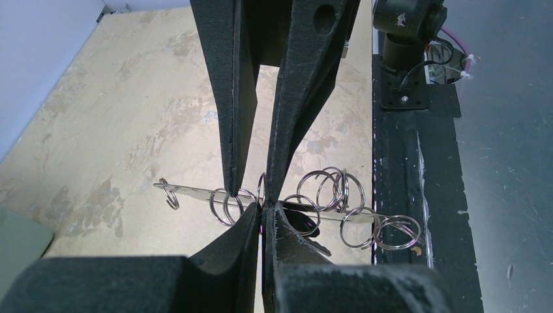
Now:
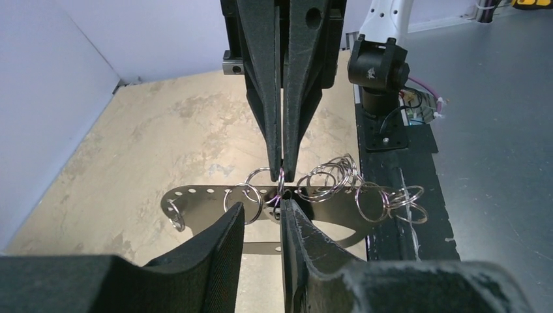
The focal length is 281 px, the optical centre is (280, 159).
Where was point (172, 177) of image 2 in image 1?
[164, 122]
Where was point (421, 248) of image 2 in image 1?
[431, 218]
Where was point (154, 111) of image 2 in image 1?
[144, 46]
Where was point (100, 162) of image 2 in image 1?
[84, 99]
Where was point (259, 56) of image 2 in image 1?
moved
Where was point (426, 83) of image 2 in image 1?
[457, 37]
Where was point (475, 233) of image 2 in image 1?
[490, 207]
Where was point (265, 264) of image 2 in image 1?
hidden
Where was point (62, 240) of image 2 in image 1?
[46, 182]
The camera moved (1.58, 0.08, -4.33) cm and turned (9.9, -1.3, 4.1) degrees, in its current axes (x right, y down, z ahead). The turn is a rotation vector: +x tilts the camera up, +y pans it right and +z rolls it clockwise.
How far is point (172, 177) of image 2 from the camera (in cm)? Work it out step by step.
In image 1: (164, 122)
Lens distortion: small
With the camera's turn undone = (164, 122) rotated by (-9.9, 1.3, -4.1) degrees = (171, 179)
Shift in y = 179 − 177 = 2 px, too small to triangulate
Depth ≈ 57.3 cm
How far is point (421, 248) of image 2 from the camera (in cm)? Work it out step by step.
In image 1: (431, 218)
Lens distortion: small
With the camera's turn undone = (431, 218) rotated by (-9.9, 1.3, -4.1) degrees = (453, 260)
Shift in x = 453 − 421 = 32 px
Pixels from centre = 453 − 280 = 173 px
Depth = (focal length × move right − pixels from centre × move ahead) ÷ shift = (281 × 1.58 − 173 × (-4.33)) ÷ 32 = (443.98 − (-749.09)) ÷ 32 = 1193.07 ÷ 32 = 37.3 cm
